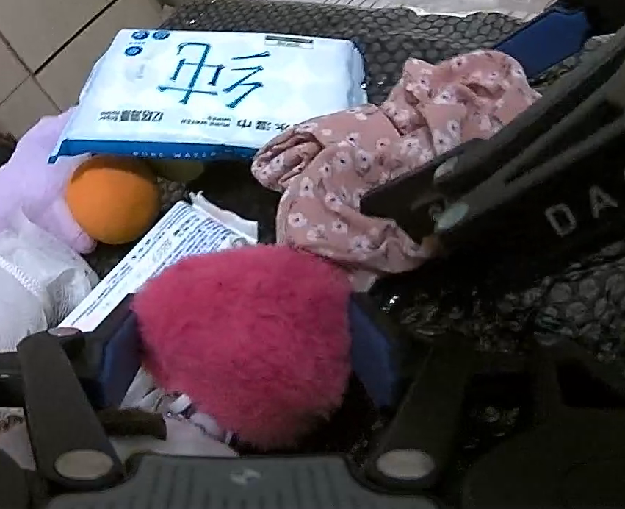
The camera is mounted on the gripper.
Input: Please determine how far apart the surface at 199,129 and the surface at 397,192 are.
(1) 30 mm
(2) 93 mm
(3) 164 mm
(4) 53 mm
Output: 2
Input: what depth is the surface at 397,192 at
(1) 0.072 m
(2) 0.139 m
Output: 2
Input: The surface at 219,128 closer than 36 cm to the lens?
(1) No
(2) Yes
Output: 2
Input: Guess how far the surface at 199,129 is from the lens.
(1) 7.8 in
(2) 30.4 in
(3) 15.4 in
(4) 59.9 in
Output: 1
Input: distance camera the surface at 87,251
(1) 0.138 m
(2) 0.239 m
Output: 2
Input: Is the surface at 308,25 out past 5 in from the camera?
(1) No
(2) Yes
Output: 2
